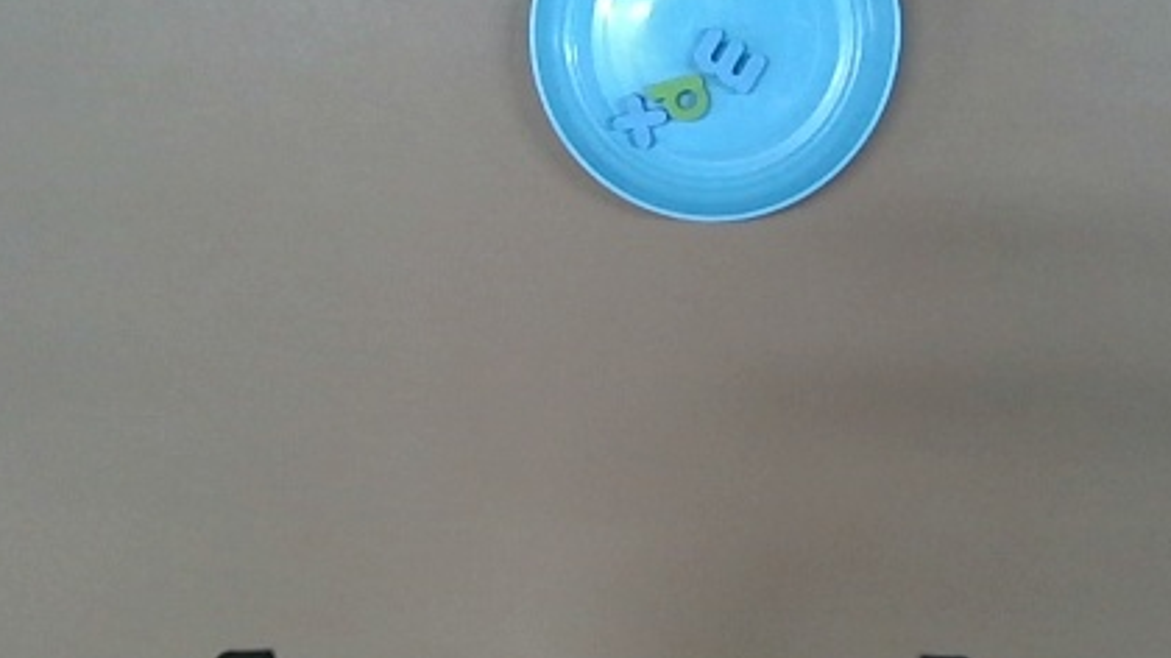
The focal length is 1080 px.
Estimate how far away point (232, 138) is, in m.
0.621
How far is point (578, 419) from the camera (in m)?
0.656
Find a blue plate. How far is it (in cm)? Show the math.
Pixel: (715, 4)
Edge pixels: (531, 30), (899, 30)
Apparent span = 899 - 531 = 368 px
True span: about 19.9 cm
Depth = focal length * true span / apparent span = 1080 * 19.9 / 368 = 58.4 cm
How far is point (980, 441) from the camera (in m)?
0.656
